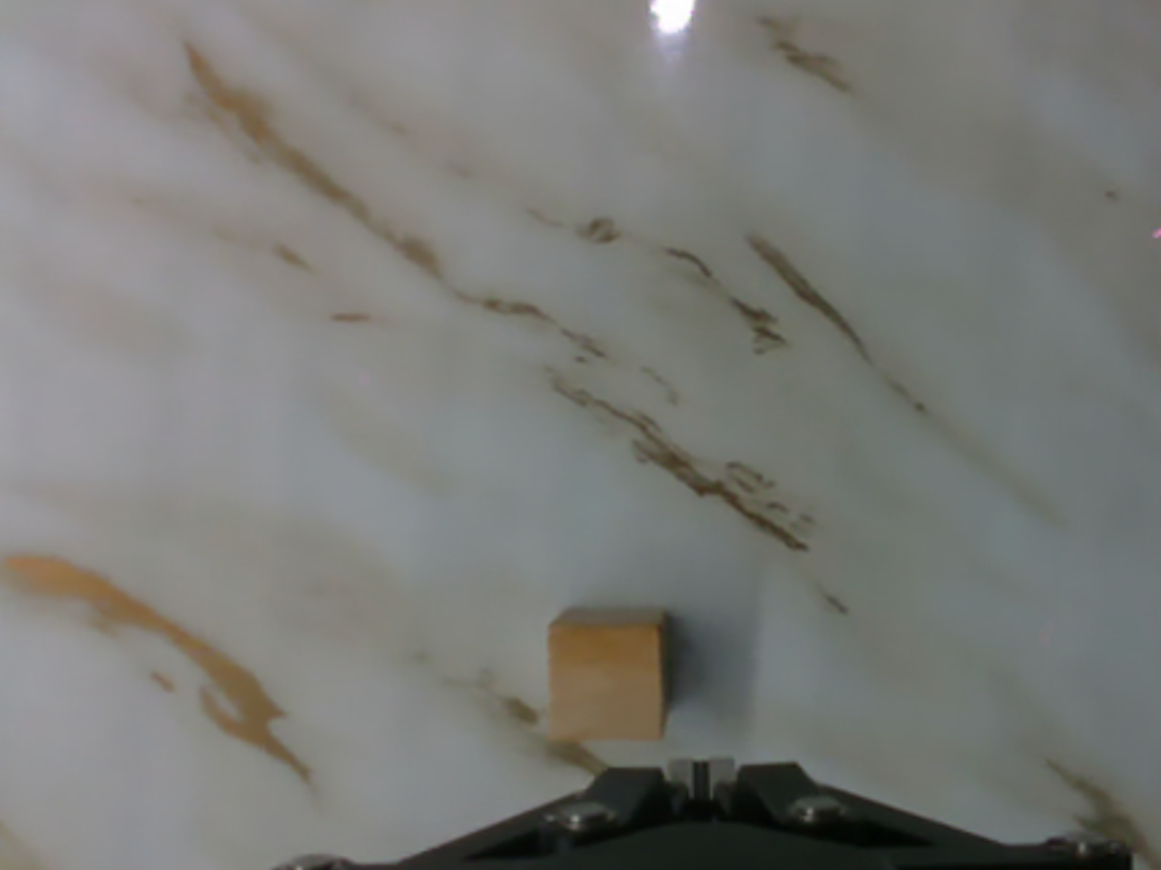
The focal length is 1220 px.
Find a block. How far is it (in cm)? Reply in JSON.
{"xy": [603, 641], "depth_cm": 31.8}
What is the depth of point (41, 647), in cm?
34.9
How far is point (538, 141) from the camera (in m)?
0.344
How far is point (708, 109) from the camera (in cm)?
34.3
